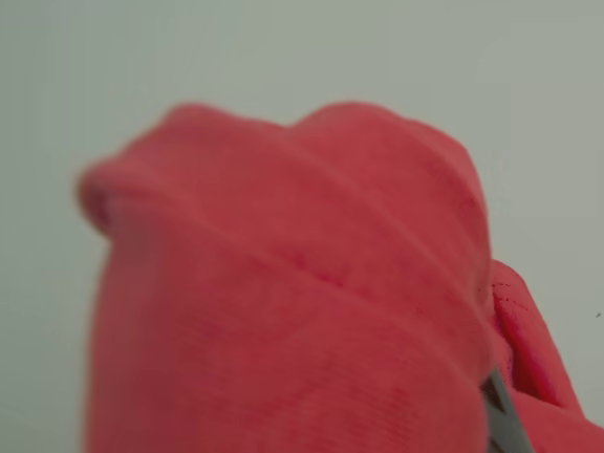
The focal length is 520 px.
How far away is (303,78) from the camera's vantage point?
32.3 cm

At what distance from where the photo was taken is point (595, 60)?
340mm

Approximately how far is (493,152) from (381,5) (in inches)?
4.62

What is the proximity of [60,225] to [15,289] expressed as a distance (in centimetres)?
4.6

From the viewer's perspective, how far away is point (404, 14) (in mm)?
320

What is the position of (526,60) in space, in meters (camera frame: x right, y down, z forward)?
(0.148, -0.113, 0.335)

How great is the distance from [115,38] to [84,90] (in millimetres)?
32

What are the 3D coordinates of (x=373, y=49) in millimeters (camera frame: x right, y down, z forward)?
(43, -105, 323)

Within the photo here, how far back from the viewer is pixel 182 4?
0.307 metres

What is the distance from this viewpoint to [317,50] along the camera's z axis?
0.320 m

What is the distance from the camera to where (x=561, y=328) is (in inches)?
15.62

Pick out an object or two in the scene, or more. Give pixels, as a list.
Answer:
- clothing (276, 385)

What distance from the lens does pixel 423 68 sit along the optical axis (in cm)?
32.9

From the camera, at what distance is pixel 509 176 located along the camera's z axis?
35.4 centimetres

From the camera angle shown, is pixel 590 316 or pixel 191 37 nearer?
pixel 191 37

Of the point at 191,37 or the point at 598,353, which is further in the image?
the point at 598,353

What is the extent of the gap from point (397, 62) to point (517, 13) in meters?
0.087
